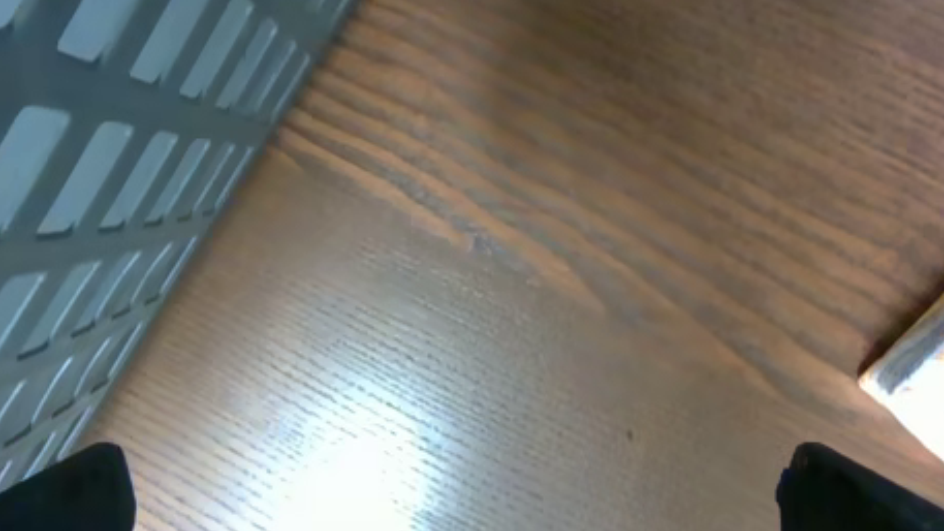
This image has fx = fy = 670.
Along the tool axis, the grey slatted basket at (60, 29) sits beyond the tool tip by 4.9 cm.
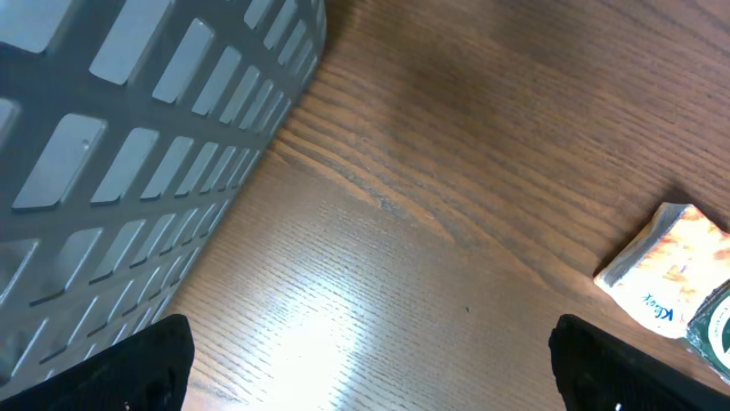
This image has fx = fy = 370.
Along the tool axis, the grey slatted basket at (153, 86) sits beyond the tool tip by 5.0 cm.
